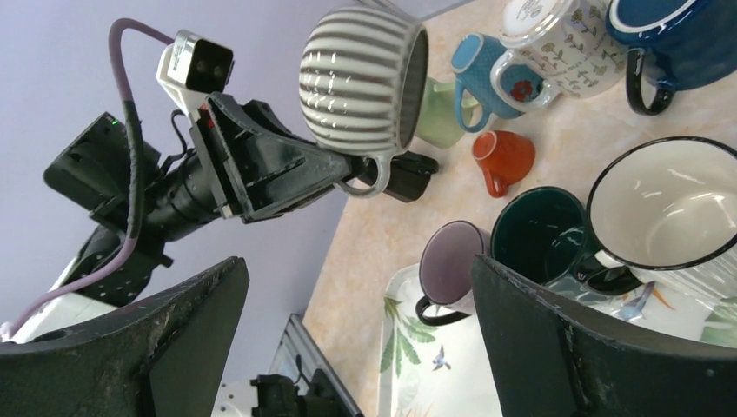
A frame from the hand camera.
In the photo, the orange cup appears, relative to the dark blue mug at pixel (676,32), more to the left.
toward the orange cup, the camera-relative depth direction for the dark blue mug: farther
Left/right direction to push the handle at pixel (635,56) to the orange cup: left.
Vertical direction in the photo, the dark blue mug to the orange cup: down.
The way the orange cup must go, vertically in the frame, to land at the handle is up.
